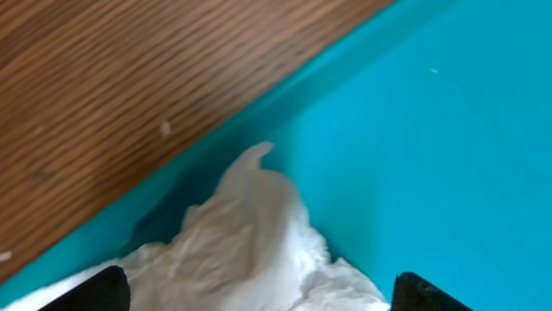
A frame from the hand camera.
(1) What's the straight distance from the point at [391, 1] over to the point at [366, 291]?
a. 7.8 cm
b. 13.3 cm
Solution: b
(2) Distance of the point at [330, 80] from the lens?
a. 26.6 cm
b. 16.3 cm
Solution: b
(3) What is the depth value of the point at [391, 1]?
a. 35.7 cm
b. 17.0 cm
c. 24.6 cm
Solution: b
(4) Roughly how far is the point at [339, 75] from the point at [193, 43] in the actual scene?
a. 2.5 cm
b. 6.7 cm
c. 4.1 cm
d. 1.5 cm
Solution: b
